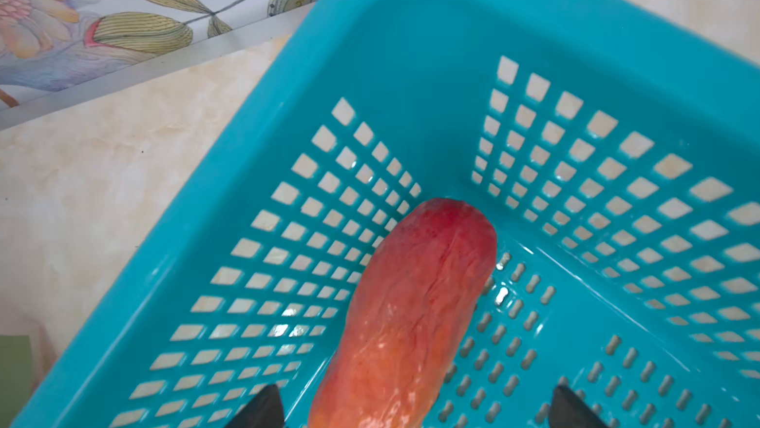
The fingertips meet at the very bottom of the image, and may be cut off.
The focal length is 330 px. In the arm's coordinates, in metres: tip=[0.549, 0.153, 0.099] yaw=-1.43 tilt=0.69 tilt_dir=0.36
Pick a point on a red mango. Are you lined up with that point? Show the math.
Red mango: at (405, 333)
Where the gripper would land, going straight down: (439, 380)
Gap right in the image ≈ -0.012 m
Gap up in the image ≈ 0.017 m
Image right, in the arm's axes = (cos(yaw), sin(yaw)) = (cos(-1.43), sin(-1.43)) = (0.140, -0.990)
Image up, in the arm's axes = (-sin(yaw), cos(yaw)) = (0.990, 0.140)
Move = gap right × image right + gap up × image up = -0.012 × (0.140, -0.990) + 0.017 × (0.990, 0.140) = (0.015, 0.014) m
Goal = tip + move = (0.549, 0.153) + (0.015, 0.014) = (0.564, 0.167) m
Length of the move = √(0.015² + 0.014²) = 0.021 m
Lined up (within 0.02 m)? 0.021 ≥ 0.02, so no
